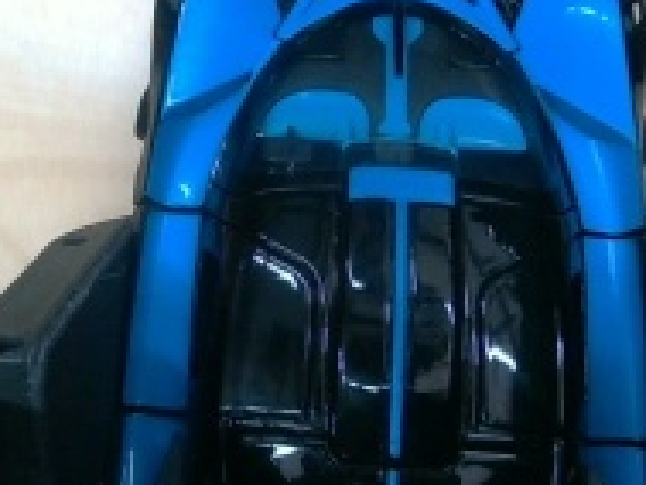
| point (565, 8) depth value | 90 millimetres |
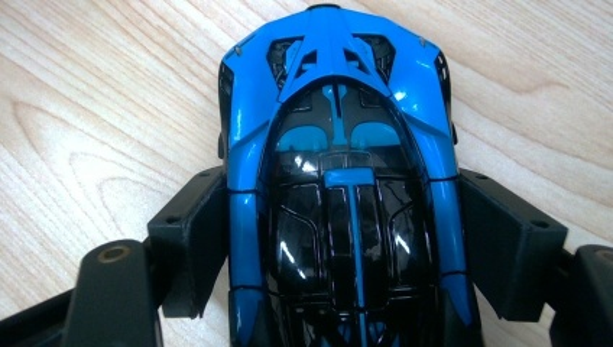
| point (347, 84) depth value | 84 millimetres |
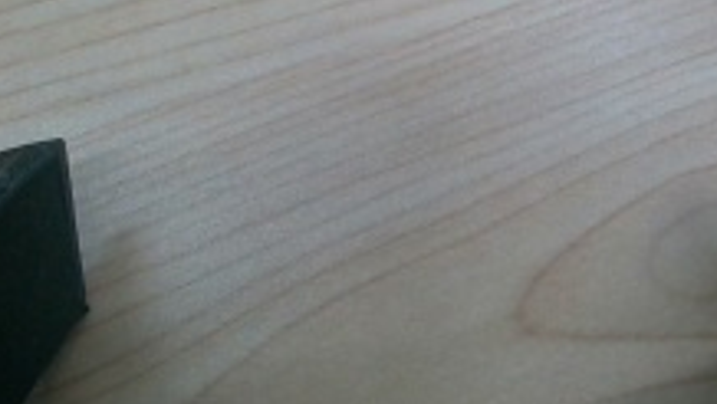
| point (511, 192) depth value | 101 millimetres |
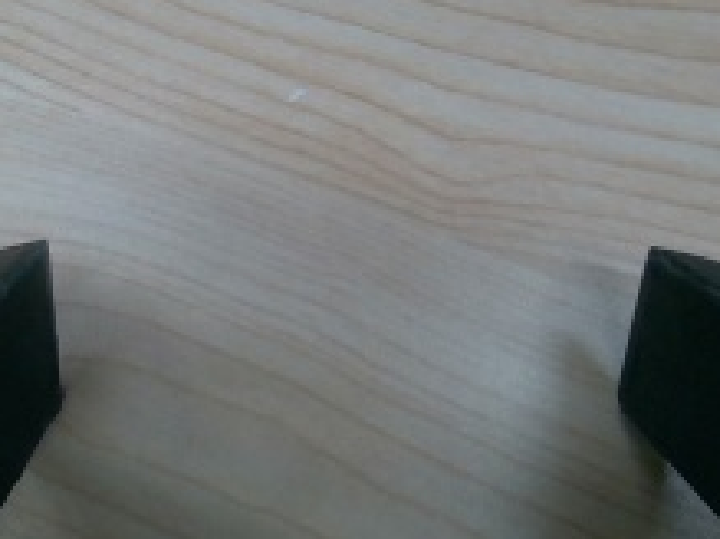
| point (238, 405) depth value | 100 millimetres |
